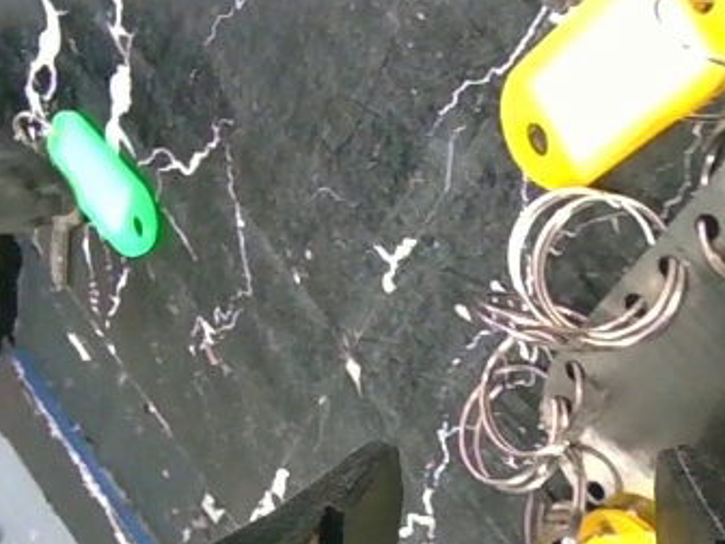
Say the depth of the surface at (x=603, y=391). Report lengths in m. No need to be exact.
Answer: 0.16 m
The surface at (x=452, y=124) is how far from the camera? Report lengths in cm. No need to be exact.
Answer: 17 cm
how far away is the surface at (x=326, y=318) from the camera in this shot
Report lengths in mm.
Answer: 218 mm
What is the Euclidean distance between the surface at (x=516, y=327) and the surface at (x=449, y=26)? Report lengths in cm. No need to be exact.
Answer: 5 cm
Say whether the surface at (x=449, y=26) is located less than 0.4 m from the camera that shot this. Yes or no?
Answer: Yes
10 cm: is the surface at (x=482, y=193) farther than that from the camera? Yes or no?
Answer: Yes
